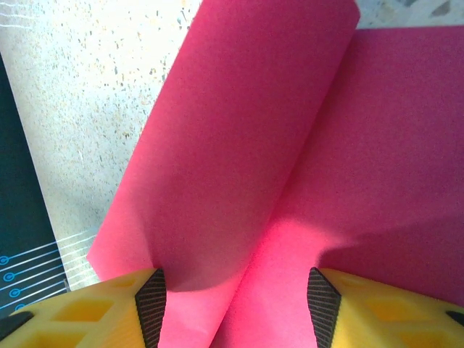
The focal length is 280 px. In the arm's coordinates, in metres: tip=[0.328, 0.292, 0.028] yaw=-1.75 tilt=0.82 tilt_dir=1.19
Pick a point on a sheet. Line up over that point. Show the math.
Sheet: at (239, 145)
Where the gripper would land: (248, 275)
Gap right in the picture ≈ 0.001 m
Gap up in the picture ≈ 0.045 m
Picture right, in the arm's axes = (cos(yaw), sin(yaw)) = (cos(-1.75), sin(-1.75)) = (-0.178, -0.984)
Picture up, in the arm's axes = (-sin(yaw), cos(yaw)) = (0.984, -0.178)
Move = gap right · picture right + gap up · picture up = 0.001 · (-0.178, -0.984) + 0.045 · (0.984, -0.178) = (0.044, -0.009) m
Goal = tip + move = (0.328, 0.292) + (0.044, -0.009) = (0.372, 0.283) m
Length of the move = √(0.044² + (-0.009)²) = 0.045 m
Lined up before moving (within 0.02 m)? 0.045 ≥ 0.02, so no
